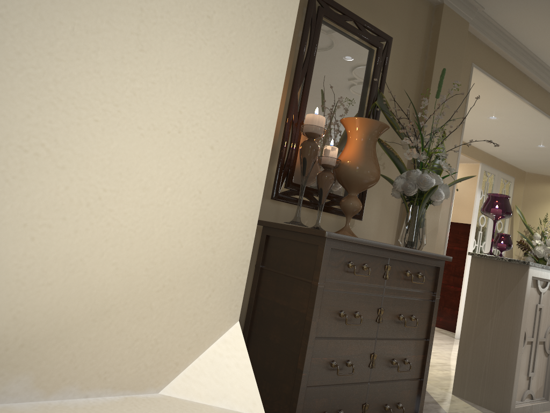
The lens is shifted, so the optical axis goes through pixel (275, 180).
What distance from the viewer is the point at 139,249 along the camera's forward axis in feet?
1.41

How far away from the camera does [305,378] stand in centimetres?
167

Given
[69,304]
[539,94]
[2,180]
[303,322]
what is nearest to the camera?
[2,180]

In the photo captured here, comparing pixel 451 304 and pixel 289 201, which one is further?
pixel 451 304

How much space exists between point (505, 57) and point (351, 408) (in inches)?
105

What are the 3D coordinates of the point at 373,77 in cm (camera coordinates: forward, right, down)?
(247, 51, -54)

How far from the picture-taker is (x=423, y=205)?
217 cm

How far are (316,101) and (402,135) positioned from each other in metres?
0.48

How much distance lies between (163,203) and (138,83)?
110 mm

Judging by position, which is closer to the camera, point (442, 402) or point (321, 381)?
point (321, 381)

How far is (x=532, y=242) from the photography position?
18.5 ft

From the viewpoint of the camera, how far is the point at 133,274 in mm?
426

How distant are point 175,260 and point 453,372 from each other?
11.8 feet

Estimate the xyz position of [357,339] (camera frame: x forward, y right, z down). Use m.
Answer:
(1.85, 0.32, 0.61)

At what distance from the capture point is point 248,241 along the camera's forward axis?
19.8 inches

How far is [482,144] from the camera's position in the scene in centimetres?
504

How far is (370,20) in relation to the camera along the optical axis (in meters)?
2.49

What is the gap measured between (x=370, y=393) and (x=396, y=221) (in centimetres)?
103

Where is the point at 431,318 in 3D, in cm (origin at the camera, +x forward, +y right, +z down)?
(214, 70, 62)

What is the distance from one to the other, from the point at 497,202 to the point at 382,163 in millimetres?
880

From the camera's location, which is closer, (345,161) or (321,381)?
(321,381)

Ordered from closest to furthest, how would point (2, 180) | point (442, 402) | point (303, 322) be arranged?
point (2, 180), point (303, 322), point (442, 402)

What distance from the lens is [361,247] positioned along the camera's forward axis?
1.83 metres
